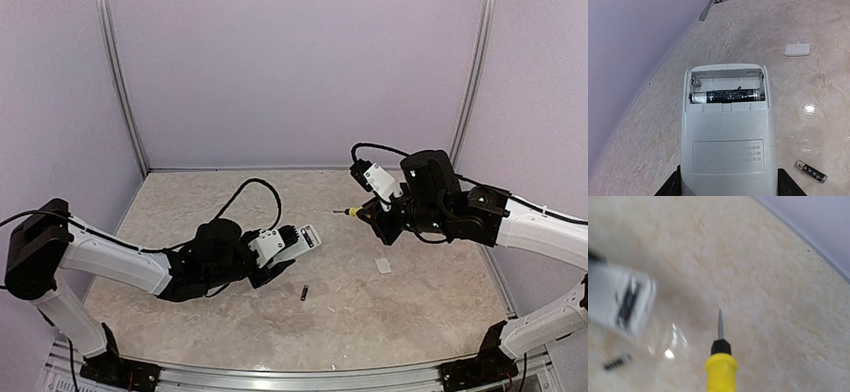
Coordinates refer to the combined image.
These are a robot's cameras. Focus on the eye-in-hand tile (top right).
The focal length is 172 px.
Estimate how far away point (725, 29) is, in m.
0.482
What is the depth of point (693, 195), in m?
0.079
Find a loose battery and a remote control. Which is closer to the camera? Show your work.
Loose battery: at (810, 170), depth ≈ 17.0 cm
Remote control: at (728, 137), depth ≈ 9.0 cm
Compare the depths: 9.0 < 17.0
Closer: remote control
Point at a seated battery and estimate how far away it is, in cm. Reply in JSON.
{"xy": [726, 95], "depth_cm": 10.5}
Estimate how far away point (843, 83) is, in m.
0.218
